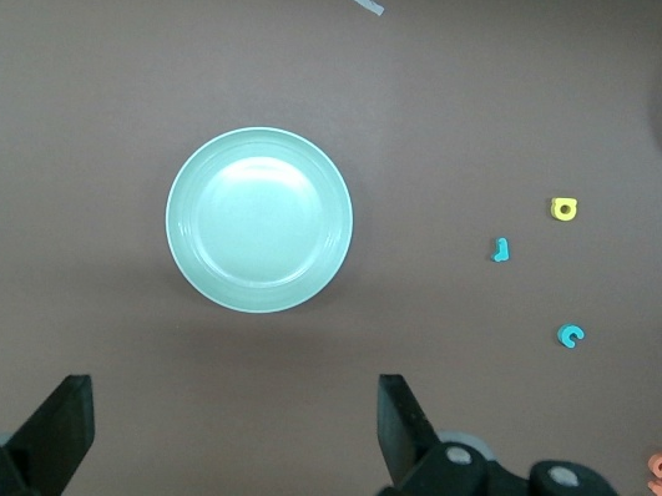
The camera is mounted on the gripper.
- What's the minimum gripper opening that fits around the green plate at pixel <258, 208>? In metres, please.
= 0.197
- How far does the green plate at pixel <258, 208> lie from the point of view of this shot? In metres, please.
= 0.529
